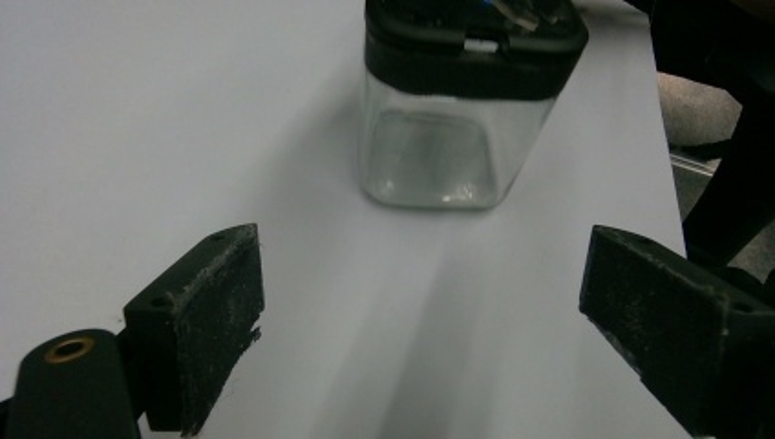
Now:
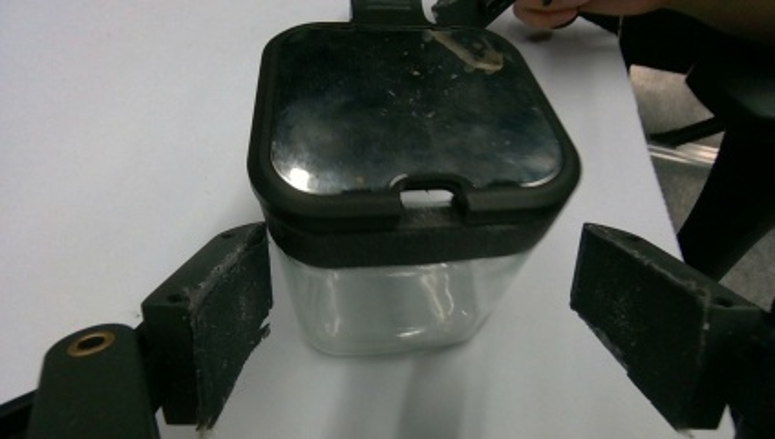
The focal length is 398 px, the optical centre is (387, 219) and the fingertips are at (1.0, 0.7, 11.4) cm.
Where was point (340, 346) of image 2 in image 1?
[388, 197]
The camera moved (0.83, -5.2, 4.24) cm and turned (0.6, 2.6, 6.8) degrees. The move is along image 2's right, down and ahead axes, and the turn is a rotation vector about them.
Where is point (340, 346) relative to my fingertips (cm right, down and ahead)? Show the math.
Match in image 1: (388, 197)
Lens distortion: small
Corrected for the turn = (388, 197) rotated by (-0.6, -2.6, -6.8) degrees = (368, 202)
Parallax in y = 202 - 346 = -144 px
Pixels from centre = 202 - 219 = -17 px
Depth = (focal length * move down - pixels from centre * move ahead) / parallax = (398 * (-5.2) - (-17) * 4.24) / (-144) = (-2069.6 - (-72.08)) / (-144) = -1997.52 / (-144) = 13.9 cm
Right of the camera = (x - centre x) * depth / focal length = (340 - 387) * 13.9 / 398 = -1.6 cm
Down from the camera = (y - centre y) * depth / focal length = (346 - 219) * 13.9 / 398 = 4.4 cm
Offset = (right, down, depth) - fingertips = (-1.6, 4.4, 13.9) - (1.0, 0.7, 11.4) = (-2.6, 3.7, 2.5) cm
Is that point where the fingertips would close? no
